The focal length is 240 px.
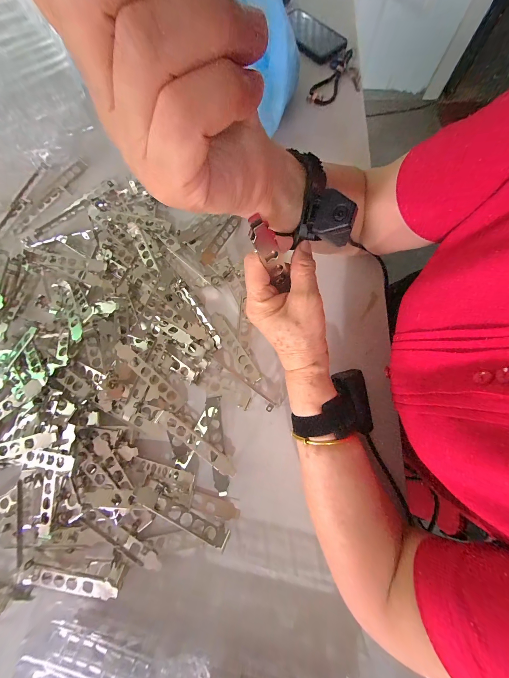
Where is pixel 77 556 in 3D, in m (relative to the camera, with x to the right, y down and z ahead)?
(-0.210, 0.258, 0.279)

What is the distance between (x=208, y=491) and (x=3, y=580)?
0.863ft

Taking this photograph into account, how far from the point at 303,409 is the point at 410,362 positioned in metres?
0.118

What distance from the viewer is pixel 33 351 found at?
13.24 inches

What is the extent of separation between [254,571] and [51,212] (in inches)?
24.85

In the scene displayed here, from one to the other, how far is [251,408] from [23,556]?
31.2 centimetres

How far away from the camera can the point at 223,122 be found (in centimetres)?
9.3

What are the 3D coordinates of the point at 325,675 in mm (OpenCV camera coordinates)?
(72, 341, 239)

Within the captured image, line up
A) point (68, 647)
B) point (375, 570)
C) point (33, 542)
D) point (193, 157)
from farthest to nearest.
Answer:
point (33, 542) → point (68, 647) → point (375, 570) → point (193, 157)

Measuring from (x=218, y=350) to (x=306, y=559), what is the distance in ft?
0.902

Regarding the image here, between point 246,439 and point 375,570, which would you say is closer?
point 375,570

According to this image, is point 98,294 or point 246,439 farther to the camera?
point 98,294

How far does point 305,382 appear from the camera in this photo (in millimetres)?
231

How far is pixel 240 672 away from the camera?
22.9 centimetres

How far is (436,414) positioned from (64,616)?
0.424m

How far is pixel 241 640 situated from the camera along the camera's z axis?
0.816ft

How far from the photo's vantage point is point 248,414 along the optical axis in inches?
12.42

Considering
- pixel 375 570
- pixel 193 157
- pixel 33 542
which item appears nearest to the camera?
pixel 193 157

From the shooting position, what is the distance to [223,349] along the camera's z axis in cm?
34.2

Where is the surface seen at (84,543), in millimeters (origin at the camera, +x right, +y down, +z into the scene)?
(-206, 248, 286)

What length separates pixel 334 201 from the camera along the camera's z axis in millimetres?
186

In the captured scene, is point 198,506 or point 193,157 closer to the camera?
point 193,157

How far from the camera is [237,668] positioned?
0.759 ft
